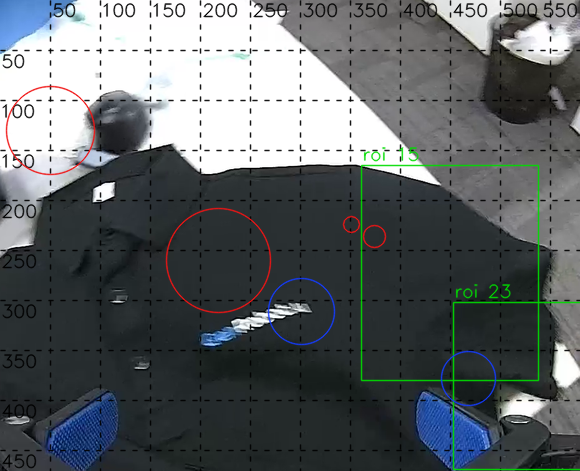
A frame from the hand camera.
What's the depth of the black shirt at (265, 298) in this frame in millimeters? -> Approximately 320 millimetres
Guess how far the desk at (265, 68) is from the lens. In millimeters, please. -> Approximately 468 millimetres
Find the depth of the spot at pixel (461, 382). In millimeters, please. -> Approximately 274 millimetres
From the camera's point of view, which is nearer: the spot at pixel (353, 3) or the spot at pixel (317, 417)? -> The spot at pixel (317, 417)
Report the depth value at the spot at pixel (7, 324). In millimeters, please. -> Approximately 339 millimetres
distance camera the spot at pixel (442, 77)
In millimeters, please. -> Approximately 1421 millimetres
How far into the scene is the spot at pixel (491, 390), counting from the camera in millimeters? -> Approximately 268 millimetres
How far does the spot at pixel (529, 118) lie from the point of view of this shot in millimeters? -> Approximately 1282 millimetres
